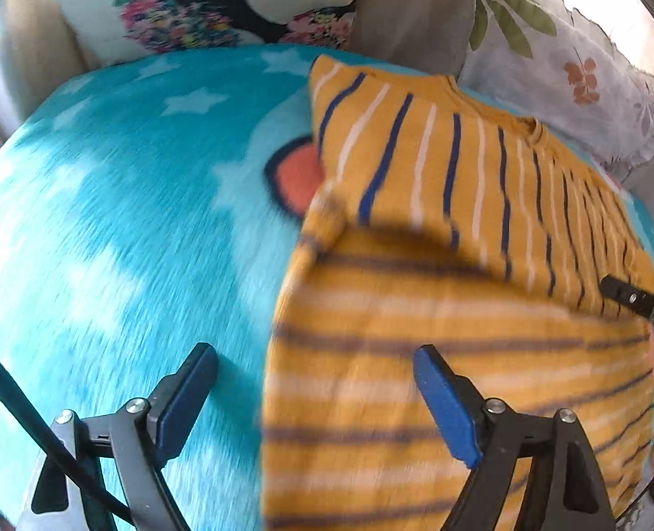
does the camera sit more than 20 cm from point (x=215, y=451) no
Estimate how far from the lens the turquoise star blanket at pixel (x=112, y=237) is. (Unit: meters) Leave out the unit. 0.13
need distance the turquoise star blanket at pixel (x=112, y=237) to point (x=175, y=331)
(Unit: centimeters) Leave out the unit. 7
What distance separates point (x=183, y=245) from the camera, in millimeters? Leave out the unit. 132
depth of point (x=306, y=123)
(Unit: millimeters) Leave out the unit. 188
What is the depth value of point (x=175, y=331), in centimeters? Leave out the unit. 11
